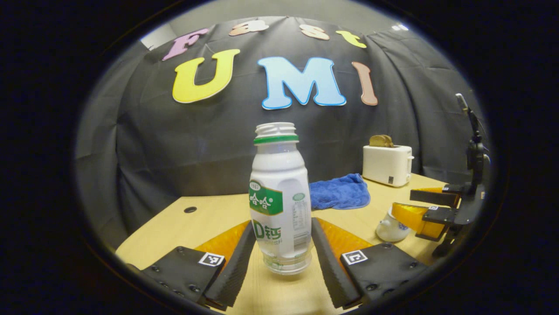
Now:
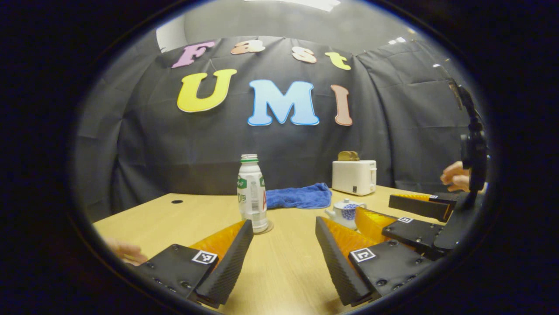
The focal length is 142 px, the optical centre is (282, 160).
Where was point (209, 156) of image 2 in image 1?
[217, 150]
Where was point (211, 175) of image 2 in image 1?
[222, 172]
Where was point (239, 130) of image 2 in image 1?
[251, 117]
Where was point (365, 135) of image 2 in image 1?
[391, 118]
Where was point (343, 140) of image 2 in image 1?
[370, 123]
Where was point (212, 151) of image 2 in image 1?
[220, 143]
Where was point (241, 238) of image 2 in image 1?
on the gripper
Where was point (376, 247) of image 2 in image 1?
on the gripper
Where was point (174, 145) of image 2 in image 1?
[176, 141]
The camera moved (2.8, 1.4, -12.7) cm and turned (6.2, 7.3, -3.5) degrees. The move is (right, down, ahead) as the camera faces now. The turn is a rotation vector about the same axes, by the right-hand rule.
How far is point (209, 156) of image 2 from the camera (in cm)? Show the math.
In image 1: (217, 150)
Lens distortion: too large to triangulate
Estimated depth ≈ 63.8 cm
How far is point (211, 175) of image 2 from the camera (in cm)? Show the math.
In image 1: (222, 172)
Lens distortion: too large to triangulate
Estimated depth ≈ 64.3 cm
